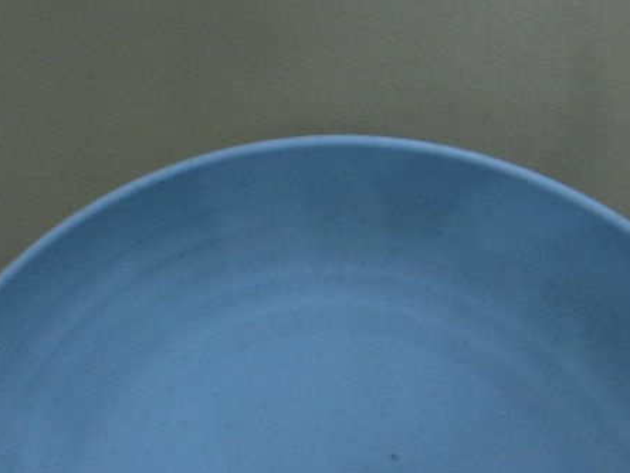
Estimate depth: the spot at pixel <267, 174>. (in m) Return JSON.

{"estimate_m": 0.155}

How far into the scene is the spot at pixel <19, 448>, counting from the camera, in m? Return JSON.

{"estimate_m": 0.161}

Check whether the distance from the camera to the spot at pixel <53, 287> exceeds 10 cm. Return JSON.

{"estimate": true}

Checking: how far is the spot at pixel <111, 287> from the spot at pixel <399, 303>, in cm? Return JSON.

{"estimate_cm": 7.3}

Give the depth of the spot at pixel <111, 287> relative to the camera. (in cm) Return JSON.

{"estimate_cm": 16.1}

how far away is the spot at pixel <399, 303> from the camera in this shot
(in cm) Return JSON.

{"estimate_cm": 16.8}

